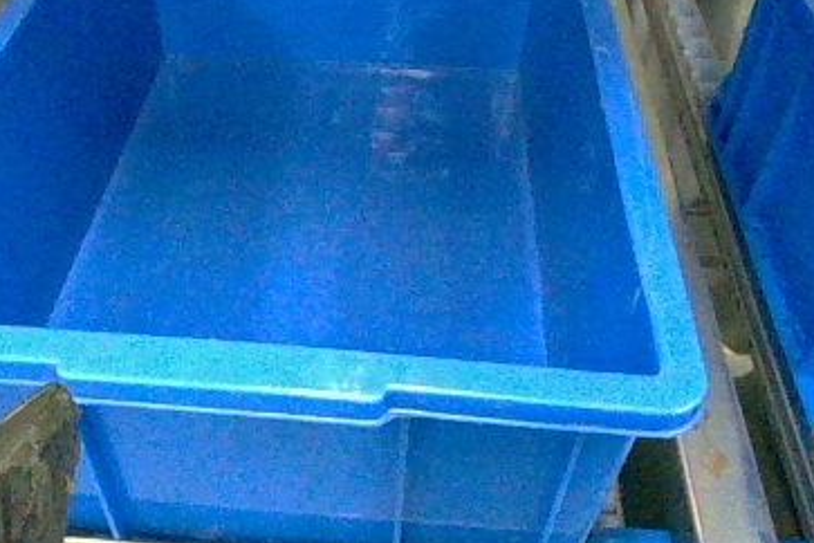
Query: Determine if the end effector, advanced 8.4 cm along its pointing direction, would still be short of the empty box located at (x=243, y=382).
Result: Yes.
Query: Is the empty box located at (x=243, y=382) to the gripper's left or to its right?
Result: left
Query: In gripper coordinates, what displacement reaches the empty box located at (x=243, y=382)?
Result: Left: 4.7 cm; down: 13.6 cm; forward: 16.4 cm.
